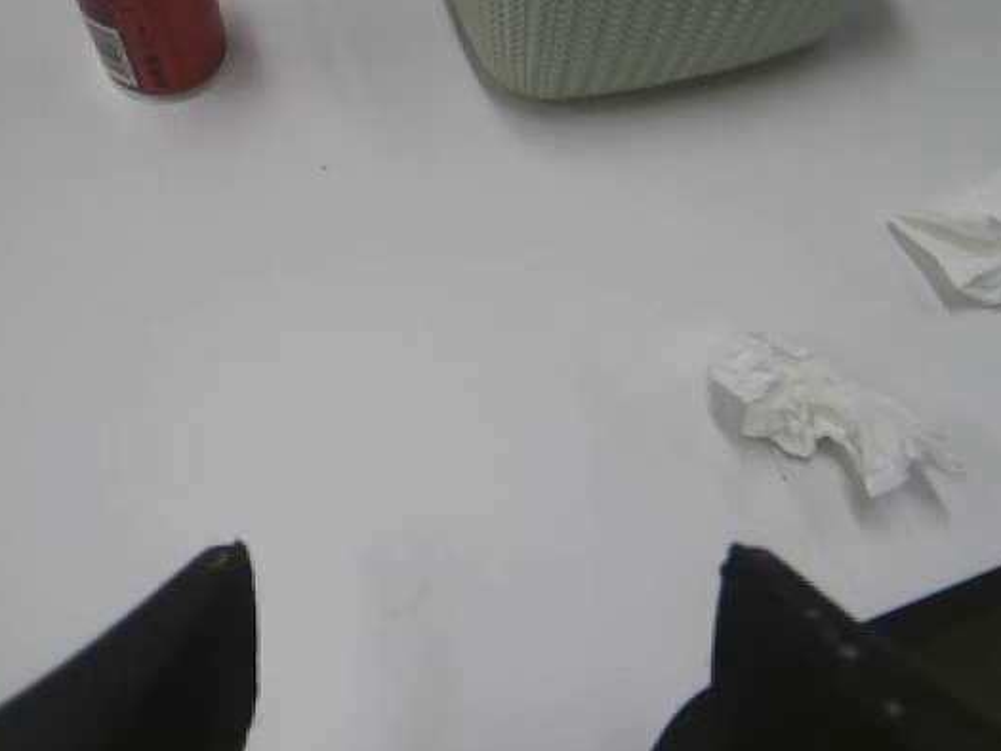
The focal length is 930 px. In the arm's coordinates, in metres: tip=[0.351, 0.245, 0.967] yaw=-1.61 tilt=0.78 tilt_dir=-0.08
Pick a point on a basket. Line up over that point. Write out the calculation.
Basket: at (675, 20)
Going straight down, the gripper lands at: (446, 723)
Error right in the image ~ 0.085 m
Error up in the image ~ 0.263 m
Image right, in the arm's axes = (cos(yaw), sin(yaw)) = (cos(-1.61), sin(-1.61)) = (-0.039, -0.999)
Image up, in the arm's axes = (-sin(yaw), cos(yaw)) = (0.999, -0.039)
Move = error right * image right + error up * image up = 0.085 * (-0.039, -0.999) + 0.263 * (0.999, -0.039) = (0.259, -0.095) m
Goal = tip + move = (0.351, 0.245) + (0.259, -0.095) = (0.610, 0.150) m
Distance to move = sqrt(0.259**2 + (-0.095)**2) = 0.276 m
Lined up before moving (within 0.02 m)? 0.276 >= 0.02, so no
